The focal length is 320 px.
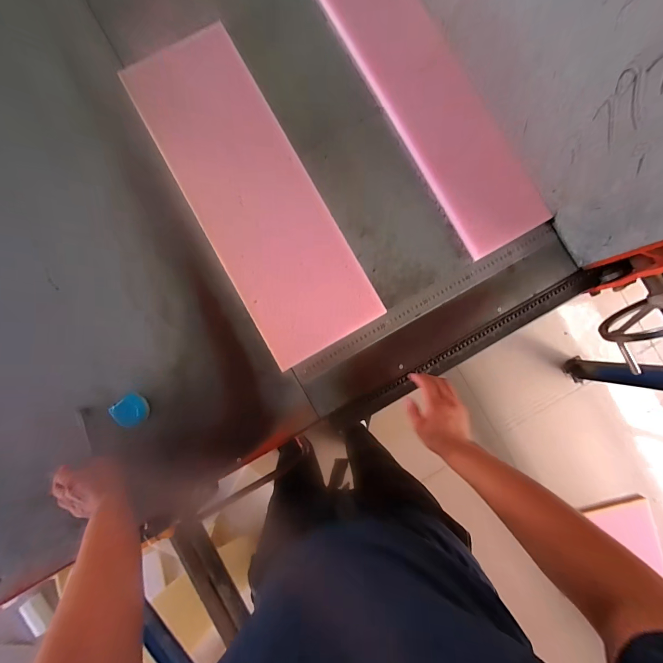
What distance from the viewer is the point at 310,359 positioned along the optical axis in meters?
0.630

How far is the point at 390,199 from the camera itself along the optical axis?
63.9 cm

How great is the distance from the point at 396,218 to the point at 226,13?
0.600 meters

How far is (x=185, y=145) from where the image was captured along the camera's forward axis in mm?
637

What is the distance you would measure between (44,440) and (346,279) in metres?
0.678

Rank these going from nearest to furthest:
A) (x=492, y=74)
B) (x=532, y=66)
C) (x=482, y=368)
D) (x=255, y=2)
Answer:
(x=532, y=66), (x=492, y=74), (x=255, y=2), (x=482, y=368)

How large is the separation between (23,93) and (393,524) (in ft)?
3.992

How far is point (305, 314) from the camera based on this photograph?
626 mm

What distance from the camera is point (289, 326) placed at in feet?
2.043

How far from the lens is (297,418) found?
2.092 ft

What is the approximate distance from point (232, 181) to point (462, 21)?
0.526m

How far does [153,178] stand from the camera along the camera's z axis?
24.79 inches

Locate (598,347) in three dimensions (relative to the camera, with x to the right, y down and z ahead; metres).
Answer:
(1.109, 0.067, 1.306)

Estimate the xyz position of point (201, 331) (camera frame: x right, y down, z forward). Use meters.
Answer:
(-0.259, 0.000, 0.642)

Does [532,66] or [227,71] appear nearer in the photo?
[532,66]

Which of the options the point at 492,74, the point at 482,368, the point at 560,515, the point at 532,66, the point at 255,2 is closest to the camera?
the point at 560,515

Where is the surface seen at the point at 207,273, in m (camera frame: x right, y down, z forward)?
(-0.243, -0.114, 0.630)

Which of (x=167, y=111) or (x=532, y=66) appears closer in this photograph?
(x=532, y=66)

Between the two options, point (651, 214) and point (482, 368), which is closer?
point (651, 214)

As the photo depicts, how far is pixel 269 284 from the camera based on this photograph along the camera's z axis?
628mm

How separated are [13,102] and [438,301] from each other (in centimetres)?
107.4

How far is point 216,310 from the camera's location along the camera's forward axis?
638mm

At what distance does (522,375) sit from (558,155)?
101.9 centimetres
